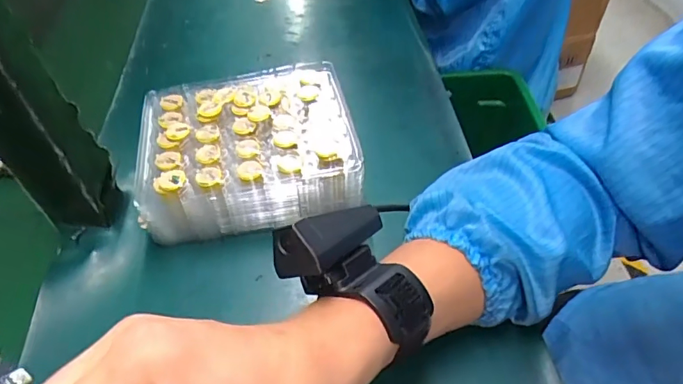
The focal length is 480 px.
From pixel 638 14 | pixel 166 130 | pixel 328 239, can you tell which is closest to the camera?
pixel 328 239

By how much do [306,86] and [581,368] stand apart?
0.375 meters

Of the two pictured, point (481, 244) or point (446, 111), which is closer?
point (481, 244)

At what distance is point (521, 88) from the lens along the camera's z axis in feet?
2.518

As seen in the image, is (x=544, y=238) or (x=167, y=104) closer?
(x=544, y=238)

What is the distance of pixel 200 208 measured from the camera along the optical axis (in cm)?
36.0

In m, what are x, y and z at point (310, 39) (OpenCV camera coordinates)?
(-0.039, -0.193, 0.608)

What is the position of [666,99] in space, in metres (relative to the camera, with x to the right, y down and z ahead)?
(0.189, -0.054, 0.283)

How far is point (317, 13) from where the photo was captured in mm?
641

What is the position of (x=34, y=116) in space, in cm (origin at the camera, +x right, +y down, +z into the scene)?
(-19.3, -4.8, 29.8)

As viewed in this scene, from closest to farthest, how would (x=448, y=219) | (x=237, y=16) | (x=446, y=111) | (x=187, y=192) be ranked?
(x=448, y=219)
(x=187, y=192)
(x=446, y=111)
(x=237, y=16)

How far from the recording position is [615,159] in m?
0.299

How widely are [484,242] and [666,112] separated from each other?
0.130 m

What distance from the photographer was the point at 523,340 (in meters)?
0.319

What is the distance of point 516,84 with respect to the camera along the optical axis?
757 millimetres

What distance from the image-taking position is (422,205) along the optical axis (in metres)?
0.322

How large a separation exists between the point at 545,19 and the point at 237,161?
542 millimetres

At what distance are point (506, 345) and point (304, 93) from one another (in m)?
0.252

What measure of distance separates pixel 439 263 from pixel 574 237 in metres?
0.102

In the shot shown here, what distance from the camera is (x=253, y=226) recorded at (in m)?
0.384

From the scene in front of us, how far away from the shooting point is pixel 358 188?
378 mm

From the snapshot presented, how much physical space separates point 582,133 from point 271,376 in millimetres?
262

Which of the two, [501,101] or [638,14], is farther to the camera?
[638,14]
